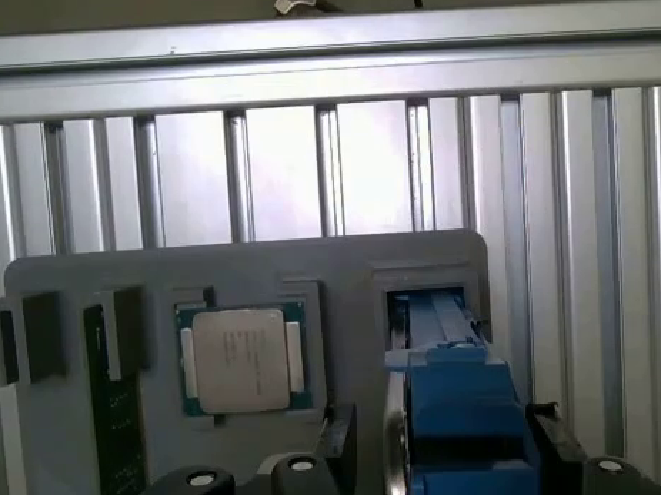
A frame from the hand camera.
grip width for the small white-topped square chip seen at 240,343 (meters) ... 0.037
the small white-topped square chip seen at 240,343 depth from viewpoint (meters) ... 0.223
